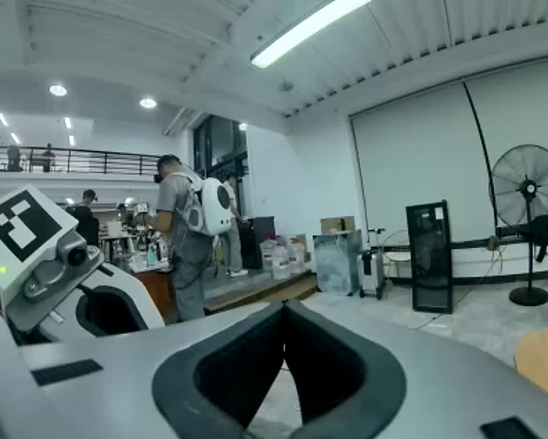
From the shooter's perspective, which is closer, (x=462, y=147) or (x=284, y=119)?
(x=462, y=147)

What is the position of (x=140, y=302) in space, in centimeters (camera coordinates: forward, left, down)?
(17.0, 12.2, 7.8)

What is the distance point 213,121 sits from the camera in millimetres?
6414

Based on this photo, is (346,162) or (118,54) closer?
(118,54)

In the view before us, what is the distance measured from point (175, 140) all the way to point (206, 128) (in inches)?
70.91

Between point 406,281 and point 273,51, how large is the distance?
321.2cm

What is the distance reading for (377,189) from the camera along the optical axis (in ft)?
9.801

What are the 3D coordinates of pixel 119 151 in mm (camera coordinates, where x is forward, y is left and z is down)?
(6226, 5504, -2280)

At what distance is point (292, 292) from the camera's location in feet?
9.120

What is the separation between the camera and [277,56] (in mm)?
1649

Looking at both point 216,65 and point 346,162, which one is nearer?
point 216,65

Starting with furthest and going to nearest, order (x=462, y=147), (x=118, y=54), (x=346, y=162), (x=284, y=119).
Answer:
(x=284, y=119) → (x=346, y=162) → (x=462, y=147) → (x=118, y=54)

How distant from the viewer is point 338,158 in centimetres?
317.1

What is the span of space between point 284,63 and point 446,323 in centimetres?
338.1

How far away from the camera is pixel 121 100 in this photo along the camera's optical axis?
17.264 feet

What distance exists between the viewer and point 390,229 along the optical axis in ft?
9.473

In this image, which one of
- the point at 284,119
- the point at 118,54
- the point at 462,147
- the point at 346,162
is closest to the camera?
the point at 118,54

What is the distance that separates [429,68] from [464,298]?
2.924 meters

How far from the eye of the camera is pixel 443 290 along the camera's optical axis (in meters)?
1.624

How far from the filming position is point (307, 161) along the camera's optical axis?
3.593m

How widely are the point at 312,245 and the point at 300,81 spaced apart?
8.888ft

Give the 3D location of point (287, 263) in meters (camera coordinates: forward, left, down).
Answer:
(3.213, -0.201, 0.691)

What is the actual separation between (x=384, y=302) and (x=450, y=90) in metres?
2.989
